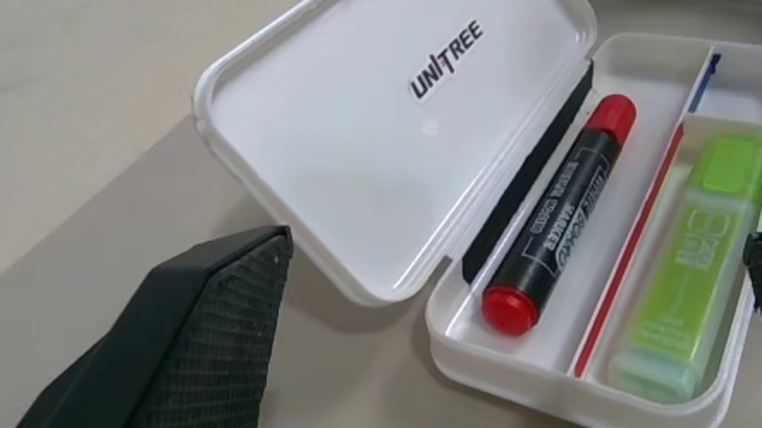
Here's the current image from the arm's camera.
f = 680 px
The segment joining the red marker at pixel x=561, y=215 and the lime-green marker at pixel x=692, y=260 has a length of 0.045 metres.
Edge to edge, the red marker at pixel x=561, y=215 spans 0.017 metres.
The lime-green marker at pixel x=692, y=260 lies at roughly 0.206 metres from the camera.
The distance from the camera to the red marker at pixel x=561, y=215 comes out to 0.228 metres.
